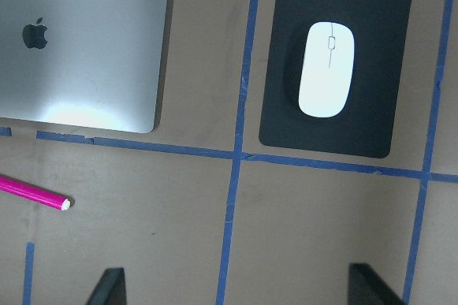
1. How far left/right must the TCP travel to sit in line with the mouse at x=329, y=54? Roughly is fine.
5 inches to the right
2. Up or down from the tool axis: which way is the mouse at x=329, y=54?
up
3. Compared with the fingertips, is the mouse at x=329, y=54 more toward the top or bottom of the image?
top
